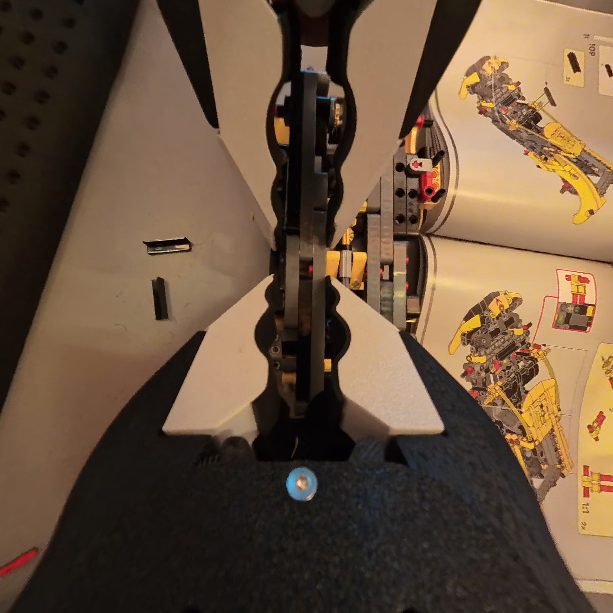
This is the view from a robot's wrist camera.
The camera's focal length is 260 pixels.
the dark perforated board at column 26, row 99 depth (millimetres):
189
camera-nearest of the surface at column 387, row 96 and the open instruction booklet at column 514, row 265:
surface at column 387, row 96
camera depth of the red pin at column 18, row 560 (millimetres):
171
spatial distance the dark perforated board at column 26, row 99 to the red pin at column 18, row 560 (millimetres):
321
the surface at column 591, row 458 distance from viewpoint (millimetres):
210
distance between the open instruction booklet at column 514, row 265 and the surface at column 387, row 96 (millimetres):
180
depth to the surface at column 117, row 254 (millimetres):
202
